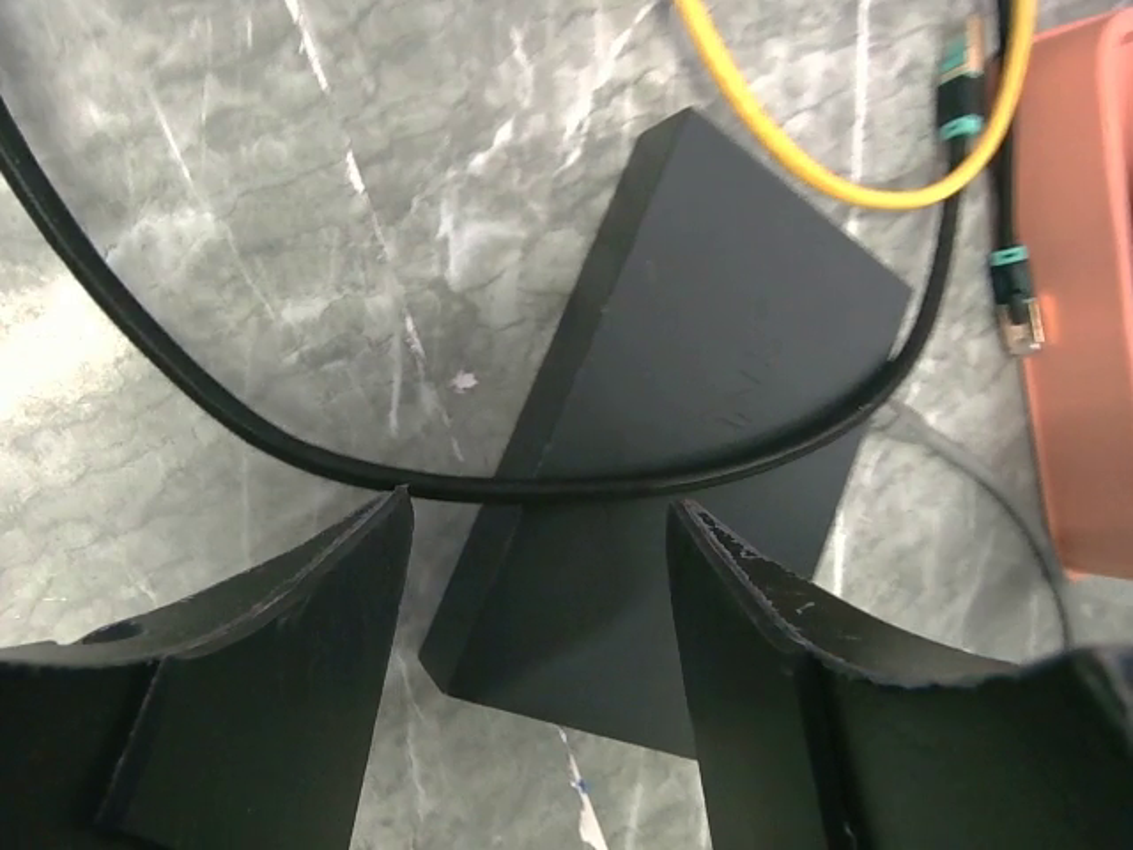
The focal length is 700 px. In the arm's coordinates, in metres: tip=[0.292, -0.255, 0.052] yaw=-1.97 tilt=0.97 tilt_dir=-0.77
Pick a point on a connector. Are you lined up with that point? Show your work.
Connector: at (962, 62)
Spot straight below the gripper: (501, 502)
Gap right in the image ≈ 0.188 m
Gap up in the image ≈ 0.157 m
Image right, in the arm's axes = (cos(yaw), sin(yaw)) = (cos(-1.97), sin(-1.97)) = (-0.389, -0.921)
Image up, in the arm's axes = (-sin(yaw), cos(yaw)) = (0.921, -0.389)
Move = gap right * image right + gap up * image up = 0.188 * (-0.389, -0.921) + 0.157 * (0.921, -0.389) = (0.071, -0.234) m
New position = tip + move = (0.292, -0.255) + (0.071, -0.234) = (0.363, -0.489) m
Distance to move = sqrt(0.071^2 + (-0.234)^2) = 0.245 m
Lined up (within 0.02 m)? 0.245 >= 0.02, so no
